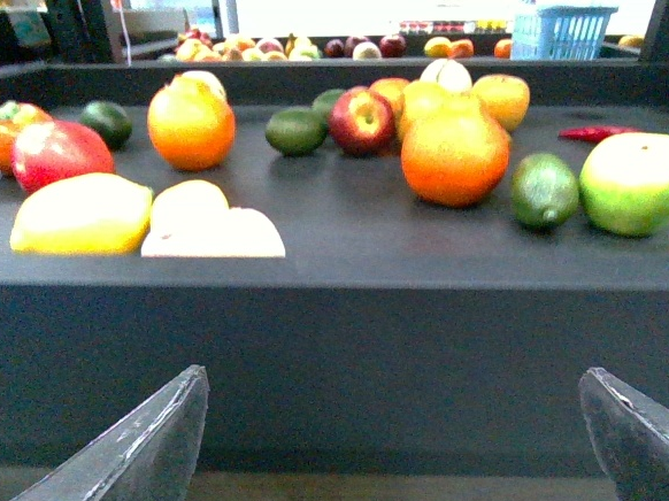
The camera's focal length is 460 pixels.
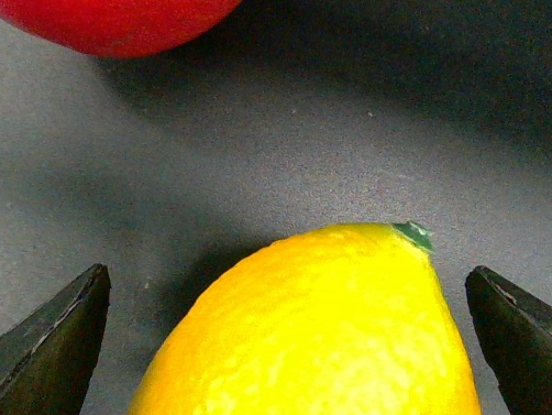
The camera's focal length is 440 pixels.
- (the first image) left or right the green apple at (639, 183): right
